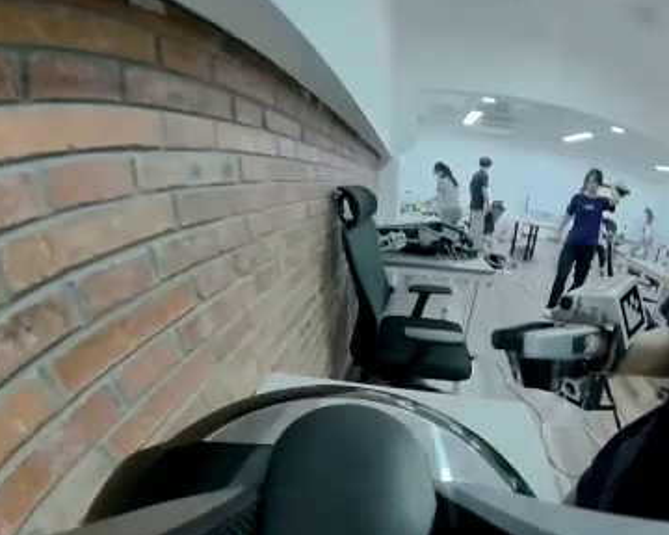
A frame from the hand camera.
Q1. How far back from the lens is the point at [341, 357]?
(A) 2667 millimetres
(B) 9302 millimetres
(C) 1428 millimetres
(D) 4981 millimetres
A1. C

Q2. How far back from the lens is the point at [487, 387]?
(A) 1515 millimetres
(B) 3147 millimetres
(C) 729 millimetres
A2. A

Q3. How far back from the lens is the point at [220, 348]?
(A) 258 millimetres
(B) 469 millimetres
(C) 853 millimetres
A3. B

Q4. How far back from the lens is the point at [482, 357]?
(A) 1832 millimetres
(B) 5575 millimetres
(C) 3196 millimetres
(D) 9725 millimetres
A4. A

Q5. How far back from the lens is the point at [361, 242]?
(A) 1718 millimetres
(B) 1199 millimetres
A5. B

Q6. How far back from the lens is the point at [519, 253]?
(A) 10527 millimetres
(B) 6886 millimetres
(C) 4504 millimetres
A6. C

